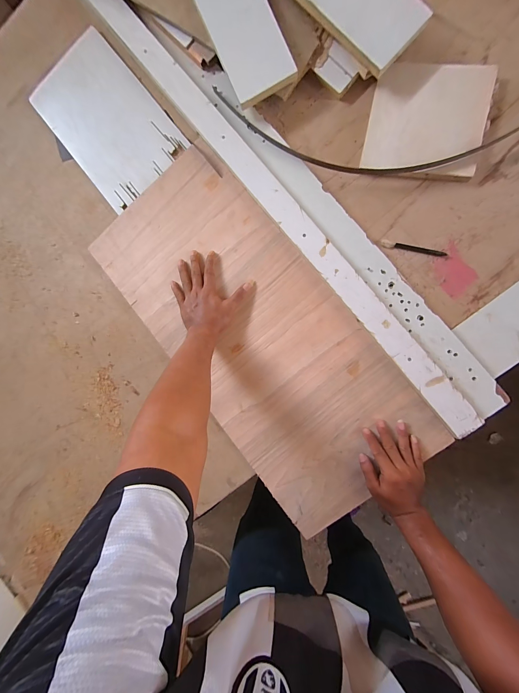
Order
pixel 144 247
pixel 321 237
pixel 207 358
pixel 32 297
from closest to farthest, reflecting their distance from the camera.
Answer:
pixel 207 358, pixel 321 237, pixel 144 247, pixel 32 297

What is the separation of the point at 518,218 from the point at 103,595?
0.76 meters

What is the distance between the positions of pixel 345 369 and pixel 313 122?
1.665 ft

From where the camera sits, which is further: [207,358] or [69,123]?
[69,123]

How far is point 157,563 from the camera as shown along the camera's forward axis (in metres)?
0.20

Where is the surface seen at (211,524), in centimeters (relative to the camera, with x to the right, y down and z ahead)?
(-25.2, 93.6, 136.8)

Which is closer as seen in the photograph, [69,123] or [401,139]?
[401,139]

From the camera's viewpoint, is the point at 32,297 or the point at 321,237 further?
the point at 32,297

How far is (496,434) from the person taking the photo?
45.58 inches

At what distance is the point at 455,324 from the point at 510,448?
3.595 ft

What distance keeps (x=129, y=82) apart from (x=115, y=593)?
87.7cm

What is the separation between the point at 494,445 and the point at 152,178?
1.64 metres

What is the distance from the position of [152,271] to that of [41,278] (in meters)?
0.30

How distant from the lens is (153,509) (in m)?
0.22

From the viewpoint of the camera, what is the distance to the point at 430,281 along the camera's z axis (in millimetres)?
502

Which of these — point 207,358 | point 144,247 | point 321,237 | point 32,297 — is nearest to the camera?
point 207,358

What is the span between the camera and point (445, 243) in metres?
0.50

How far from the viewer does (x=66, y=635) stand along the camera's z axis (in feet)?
0.49

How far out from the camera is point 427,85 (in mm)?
476

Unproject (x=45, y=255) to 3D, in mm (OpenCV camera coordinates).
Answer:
(-515, -219, 626)

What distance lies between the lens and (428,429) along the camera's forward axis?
19.45 inches

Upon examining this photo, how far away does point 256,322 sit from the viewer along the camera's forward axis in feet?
1.80

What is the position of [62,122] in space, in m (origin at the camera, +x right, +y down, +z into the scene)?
(-0.462, -0.525, 0.612)
